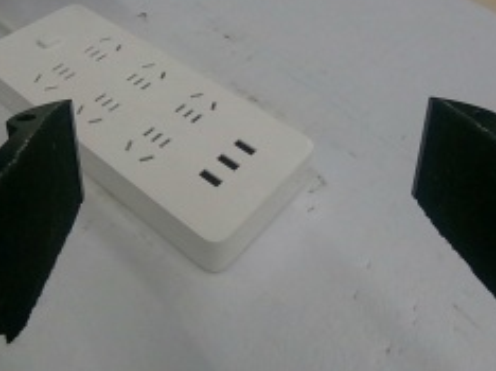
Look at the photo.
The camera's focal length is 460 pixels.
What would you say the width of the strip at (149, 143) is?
It measures about 8.9 cm.
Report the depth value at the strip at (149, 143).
It's 24.9 cm away.
